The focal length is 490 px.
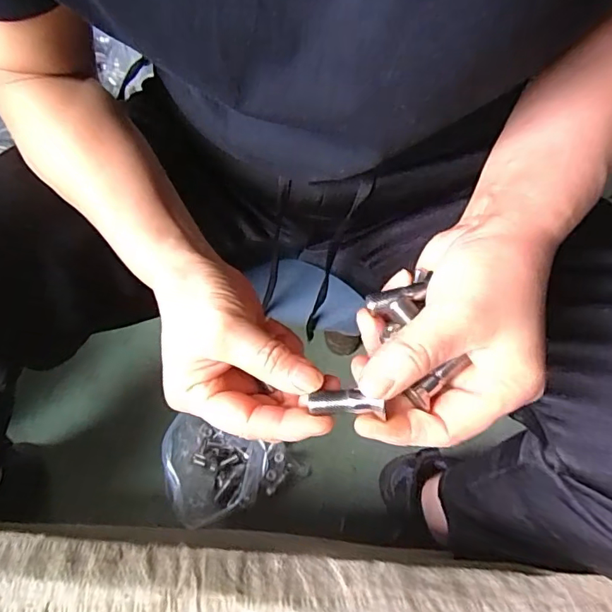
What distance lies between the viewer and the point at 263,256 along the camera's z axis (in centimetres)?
46.3

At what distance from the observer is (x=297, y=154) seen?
29.9 centimetres

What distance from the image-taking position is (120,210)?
27.2 cm

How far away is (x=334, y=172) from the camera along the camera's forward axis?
0.958 ft

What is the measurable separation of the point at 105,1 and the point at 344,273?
1.033 ft

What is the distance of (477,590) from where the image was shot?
35.4 centimetres

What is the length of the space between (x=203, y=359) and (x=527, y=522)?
27.9 cm

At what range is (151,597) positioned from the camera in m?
0.31

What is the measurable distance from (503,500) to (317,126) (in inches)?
12.43

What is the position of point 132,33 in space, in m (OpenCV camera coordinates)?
(-0.085, -0.133, 0.220)

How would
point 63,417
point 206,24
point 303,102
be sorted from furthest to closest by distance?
point 63,417 > point 303,102 > point 206,24

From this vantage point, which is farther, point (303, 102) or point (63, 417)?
point (63, 417)

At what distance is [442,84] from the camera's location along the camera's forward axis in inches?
8.51

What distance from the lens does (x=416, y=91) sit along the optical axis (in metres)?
0.22

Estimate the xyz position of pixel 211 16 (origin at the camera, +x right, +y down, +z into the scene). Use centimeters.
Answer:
(-4.4, -12.9, 20.7)

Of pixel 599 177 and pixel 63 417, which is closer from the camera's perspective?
pixel 599 177

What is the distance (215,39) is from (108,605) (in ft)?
1.12

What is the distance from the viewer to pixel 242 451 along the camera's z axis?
60.1 centimetres

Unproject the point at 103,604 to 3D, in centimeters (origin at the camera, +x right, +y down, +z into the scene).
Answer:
(-13.4, 19.3, 30.8)

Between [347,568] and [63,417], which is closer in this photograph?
[347,568]

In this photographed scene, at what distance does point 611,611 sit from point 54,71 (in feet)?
1.65

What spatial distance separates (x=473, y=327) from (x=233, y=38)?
0.547 ft

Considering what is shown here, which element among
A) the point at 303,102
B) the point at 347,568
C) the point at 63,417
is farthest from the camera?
the point at 63,417
